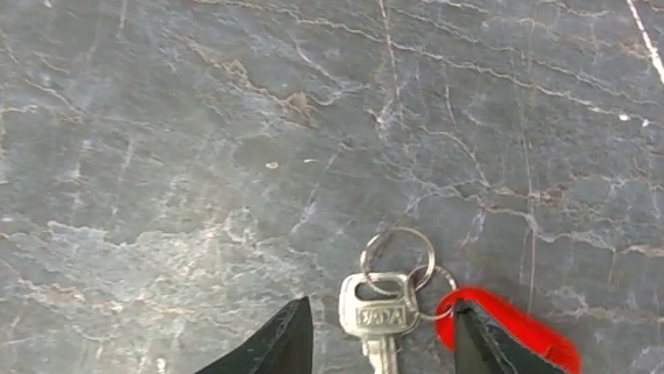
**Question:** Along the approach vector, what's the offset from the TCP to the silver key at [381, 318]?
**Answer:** 19 mm

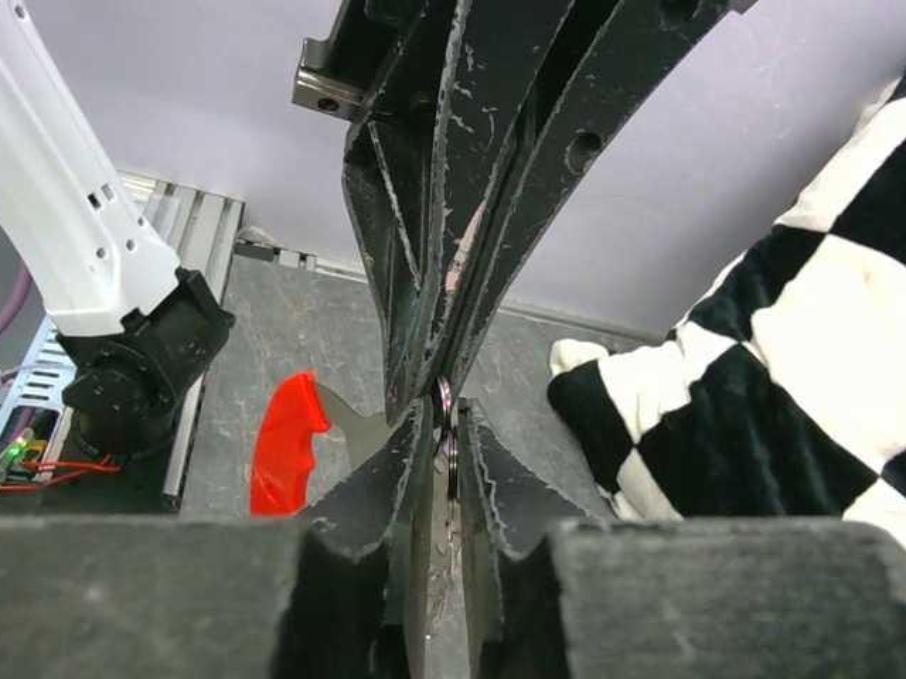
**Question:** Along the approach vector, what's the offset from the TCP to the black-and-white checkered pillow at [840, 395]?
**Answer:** 186 mm

